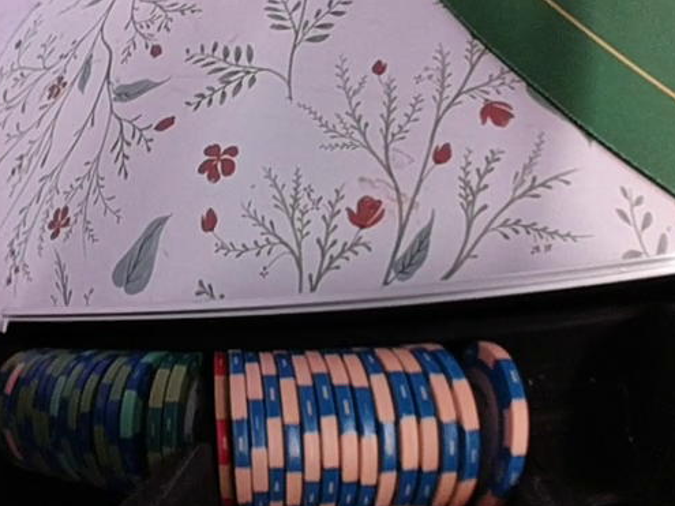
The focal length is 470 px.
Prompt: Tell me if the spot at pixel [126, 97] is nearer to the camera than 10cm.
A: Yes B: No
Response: B

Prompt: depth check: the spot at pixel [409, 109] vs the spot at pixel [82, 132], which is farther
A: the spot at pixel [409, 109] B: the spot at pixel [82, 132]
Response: B

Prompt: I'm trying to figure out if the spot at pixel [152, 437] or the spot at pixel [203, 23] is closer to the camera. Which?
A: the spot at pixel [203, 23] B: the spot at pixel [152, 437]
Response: B

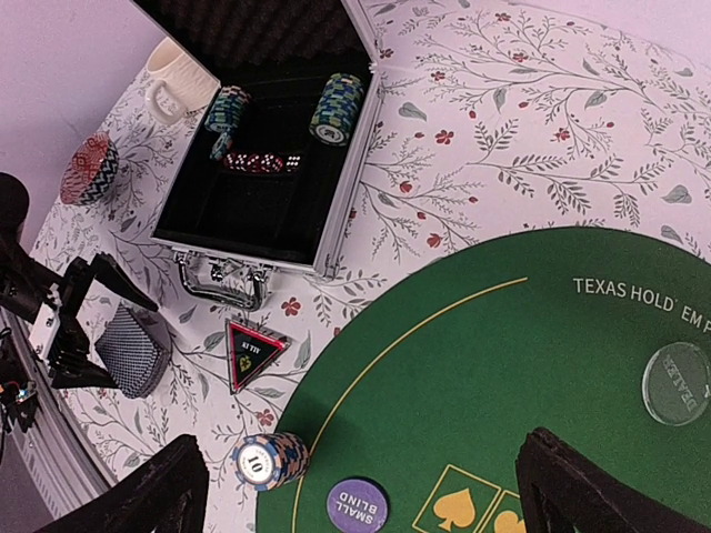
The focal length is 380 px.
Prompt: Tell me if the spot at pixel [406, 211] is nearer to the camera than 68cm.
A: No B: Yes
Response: B

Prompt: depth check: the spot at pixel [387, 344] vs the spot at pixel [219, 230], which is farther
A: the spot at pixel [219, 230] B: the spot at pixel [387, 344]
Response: A

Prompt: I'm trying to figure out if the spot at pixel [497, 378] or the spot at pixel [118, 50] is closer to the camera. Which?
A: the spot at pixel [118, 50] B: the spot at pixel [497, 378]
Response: B

